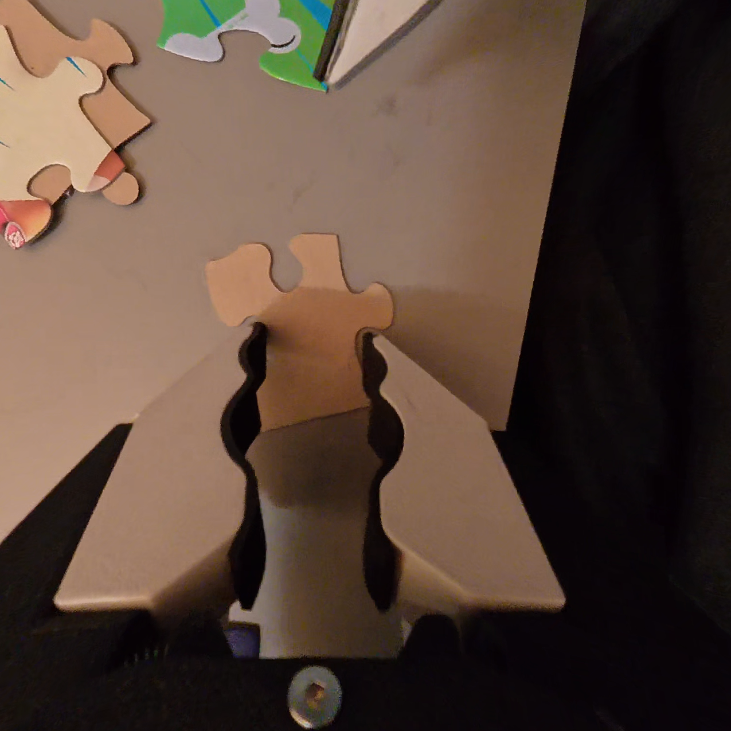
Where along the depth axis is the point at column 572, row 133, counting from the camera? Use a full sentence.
In this image, the depth of the point at column 572, row 133 is roughly 187 mm.
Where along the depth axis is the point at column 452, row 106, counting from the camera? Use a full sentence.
In this image, the depth of the point at column 452, row 106 is roughly 168 mm.
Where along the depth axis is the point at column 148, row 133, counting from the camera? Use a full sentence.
In this image, the depth of the point at column 148, row 133 is roughly 150 mm.
